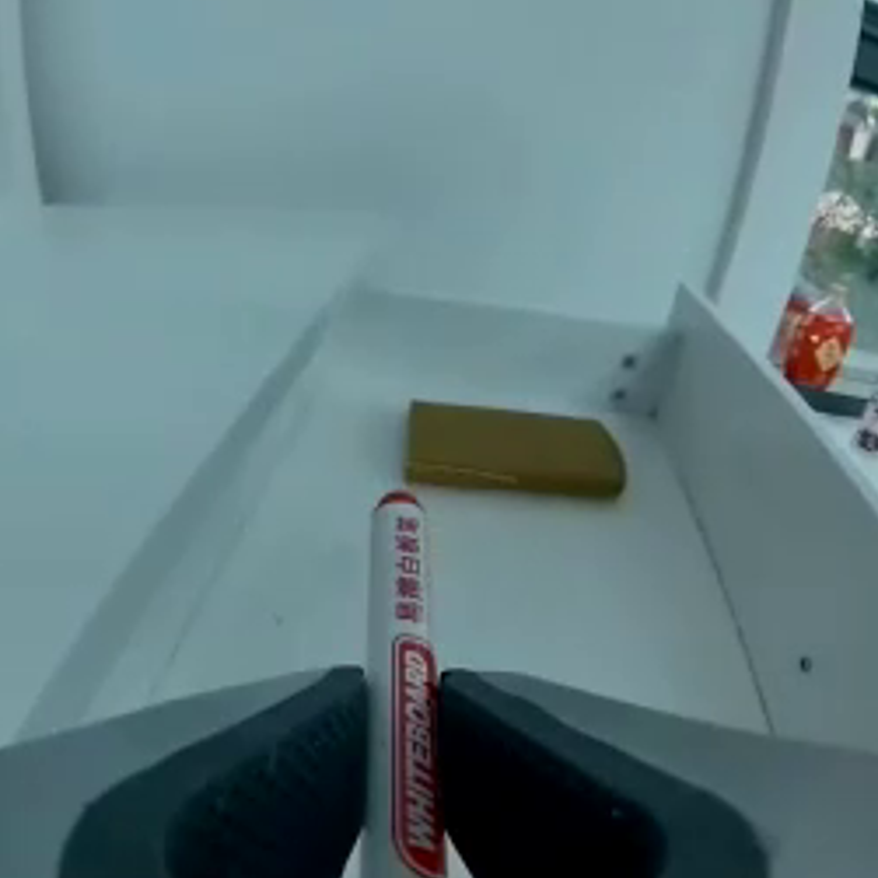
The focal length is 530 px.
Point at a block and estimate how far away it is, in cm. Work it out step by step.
Position in the image: (508, 449)
Edge pixels: (408, 443), (624, 459)
Span in the image = sqrt((624 - 408)^2 + (459 - 443)^2) = 217 px
True span ≈ 15.1 cm
Depth = focal length * true span / span in the image = 530 * 15.1 / 217 = 36.9 cm
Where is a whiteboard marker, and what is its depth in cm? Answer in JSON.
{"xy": [411, 785], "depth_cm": 8.6}
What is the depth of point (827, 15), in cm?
38.0
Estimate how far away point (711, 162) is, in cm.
49.9
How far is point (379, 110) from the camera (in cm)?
50.0
